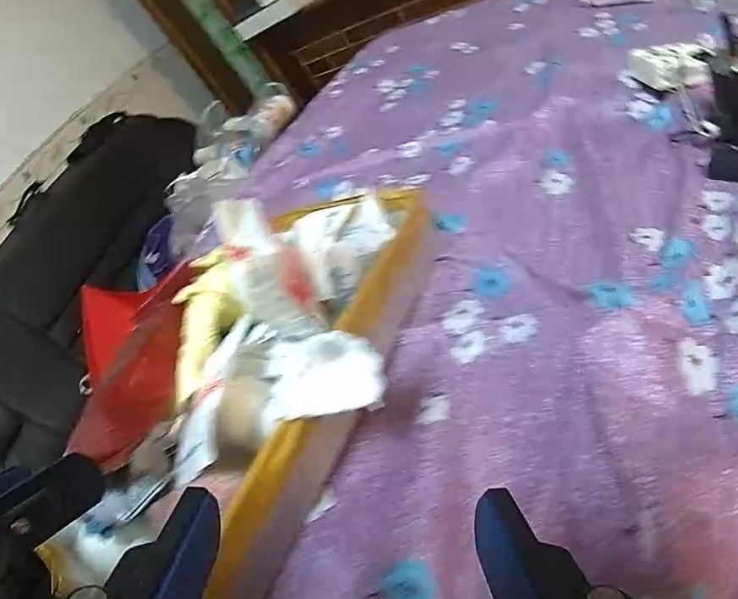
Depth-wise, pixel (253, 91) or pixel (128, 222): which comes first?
Pixel (128, 222)
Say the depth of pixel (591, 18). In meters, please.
0.52 metres
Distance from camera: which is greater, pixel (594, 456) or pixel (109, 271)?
Pixel (109, 271)
